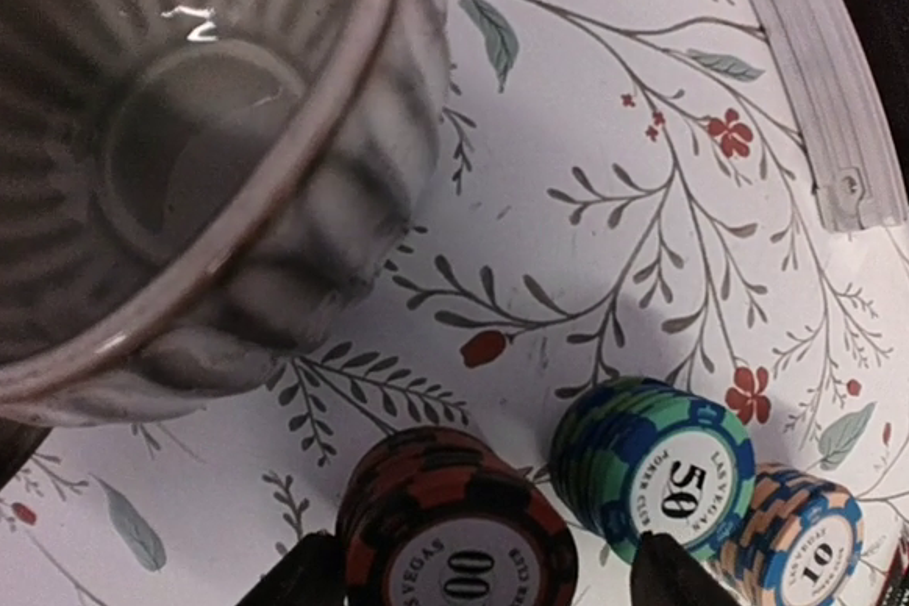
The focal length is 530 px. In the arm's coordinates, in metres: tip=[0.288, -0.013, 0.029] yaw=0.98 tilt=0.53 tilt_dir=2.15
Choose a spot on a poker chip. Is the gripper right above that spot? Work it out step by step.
Poker chip: pixel (463, 561)
Where the gripper would land: (488, 561)
Gap right in the image ≈ -0.007 m
Gap up in the image ≈ 0.007 m
Image right, in the arm's axes = (cos(yaw), sin(yaw)) = (cos(0.98), sin(0.98)) = (0.557, 0.830)
Image up, in the arm's axes = (-sin(yaw), cos(yaw)) = (-0.830, 0.557)
Move = gap right * image right + gap up * image up = -0.007 * (0.557, 0.830) + 0.007 * (-0.830, 0.557) = (-0.010, -0.002) m
New position = tip + move = (0.288, -0.013) + (-0.010, -0.002) = (0.278, -0.015) m
Distance to move = sqrt((-0.010)^2 + (-0.002)^2) = 0.010 m
Lined up (within 0.02 m)? 0.010 < 0.02, so yes
